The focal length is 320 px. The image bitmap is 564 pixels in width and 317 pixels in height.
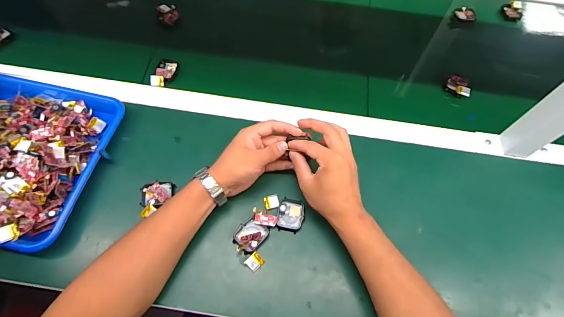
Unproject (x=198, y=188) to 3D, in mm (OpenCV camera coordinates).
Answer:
(-108, 39, 410)

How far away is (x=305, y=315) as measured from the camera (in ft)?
1.310

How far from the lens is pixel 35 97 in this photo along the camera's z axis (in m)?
0.499

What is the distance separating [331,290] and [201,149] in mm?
294

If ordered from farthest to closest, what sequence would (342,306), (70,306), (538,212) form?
1. (538,212)
2. (342,306)
3. (70,306)

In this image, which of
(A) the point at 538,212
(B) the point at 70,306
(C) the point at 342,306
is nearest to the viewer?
(B) the point at 70,306

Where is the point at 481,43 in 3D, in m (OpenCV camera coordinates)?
(0.491, -0.282, 0.778)

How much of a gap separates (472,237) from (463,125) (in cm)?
22.3

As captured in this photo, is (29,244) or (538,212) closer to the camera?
(29,244)

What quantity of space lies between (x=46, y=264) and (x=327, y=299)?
1.277 feet

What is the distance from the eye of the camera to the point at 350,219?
1.272 feet

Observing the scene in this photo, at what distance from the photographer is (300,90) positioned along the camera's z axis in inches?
24.96

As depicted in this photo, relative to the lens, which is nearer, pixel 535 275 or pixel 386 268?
pixel 386 268

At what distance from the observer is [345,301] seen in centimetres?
40.7

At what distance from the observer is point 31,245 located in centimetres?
40.3

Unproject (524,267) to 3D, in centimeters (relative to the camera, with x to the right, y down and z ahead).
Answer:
(33.0, 14.8, 43.1)

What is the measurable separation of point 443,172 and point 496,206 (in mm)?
85

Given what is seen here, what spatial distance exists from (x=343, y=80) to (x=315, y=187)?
0.293 metres

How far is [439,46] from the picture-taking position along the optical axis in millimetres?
859

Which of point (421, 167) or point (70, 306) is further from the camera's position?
point (421, 167)

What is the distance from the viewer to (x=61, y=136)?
46.2 centimetres

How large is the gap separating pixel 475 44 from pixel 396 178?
53.0 centimetres

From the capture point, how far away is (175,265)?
403mm
